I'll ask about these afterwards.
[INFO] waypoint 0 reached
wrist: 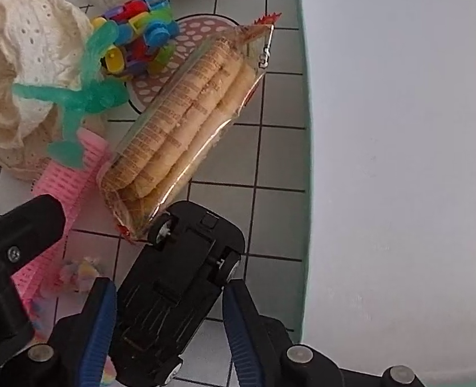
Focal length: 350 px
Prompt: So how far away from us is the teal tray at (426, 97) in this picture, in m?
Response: Approx. 0.151 meters.

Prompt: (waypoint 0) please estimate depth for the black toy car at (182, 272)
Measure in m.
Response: Approx. 0.120 meters.

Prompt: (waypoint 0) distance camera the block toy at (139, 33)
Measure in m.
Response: Approx. 0.142 meters.

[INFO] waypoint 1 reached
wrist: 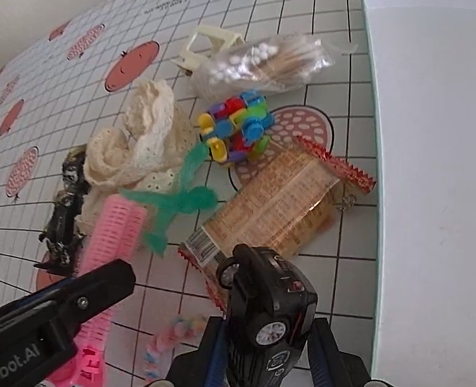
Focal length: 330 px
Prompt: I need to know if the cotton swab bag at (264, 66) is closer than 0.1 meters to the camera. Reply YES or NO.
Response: NO.

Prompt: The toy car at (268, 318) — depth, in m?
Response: Approx. 0.091 meters.

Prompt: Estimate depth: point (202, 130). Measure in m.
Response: Approx. 0.190 meters.

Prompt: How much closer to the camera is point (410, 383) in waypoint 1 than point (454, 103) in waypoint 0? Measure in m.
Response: 0.031 meters.

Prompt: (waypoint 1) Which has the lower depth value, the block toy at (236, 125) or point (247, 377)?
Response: Point (247, 377).

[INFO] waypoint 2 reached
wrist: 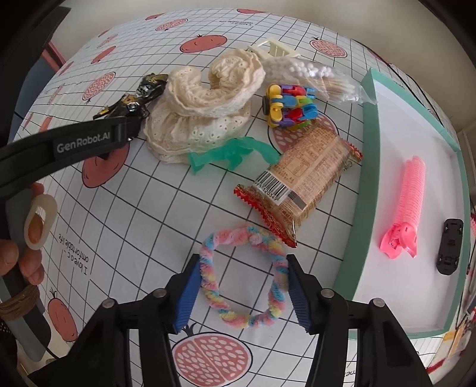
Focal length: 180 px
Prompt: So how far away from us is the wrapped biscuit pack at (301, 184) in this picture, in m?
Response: Approx. 0.109 meters.

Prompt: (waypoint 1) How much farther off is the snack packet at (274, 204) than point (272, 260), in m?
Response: Approx. 0.053 meters.

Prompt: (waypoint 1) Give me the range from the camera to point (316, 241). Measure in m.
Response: Approx. 0.168 meters.

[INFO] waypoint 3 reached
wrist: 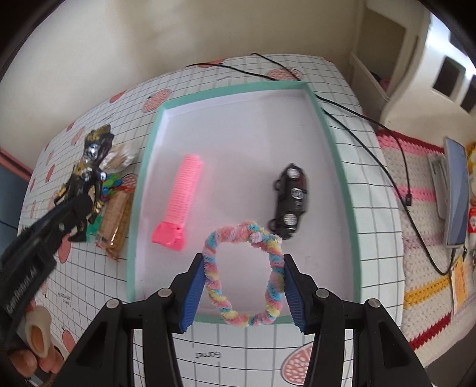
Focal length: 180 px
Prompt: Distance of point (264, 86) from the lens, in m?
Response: Approx. 0.221 meters.

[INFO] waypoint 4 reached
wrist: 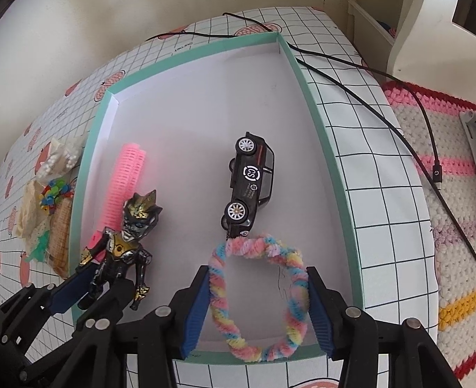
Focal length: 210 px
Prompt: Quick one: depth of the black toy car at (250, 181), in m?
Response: Approx. 0.128 meters.

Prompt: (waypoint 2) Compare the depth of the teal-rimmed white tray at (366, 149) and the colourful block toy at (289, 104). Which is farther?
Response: The teal-rimmed white tray.

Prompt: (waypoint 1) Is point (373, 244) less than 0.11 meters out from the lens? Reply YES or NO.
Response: NO.

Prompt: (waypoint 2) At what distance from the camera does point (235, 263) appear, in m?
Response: Approx. 0.125 meters.

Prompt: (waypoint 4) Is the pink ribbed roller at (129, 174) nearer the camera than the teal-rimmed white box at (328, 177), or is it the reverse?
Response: The teal-rimmed white box.

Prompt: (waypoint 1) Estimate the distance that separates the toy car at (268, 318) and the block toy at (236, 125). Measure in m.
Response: Approx. 0.114 meters.

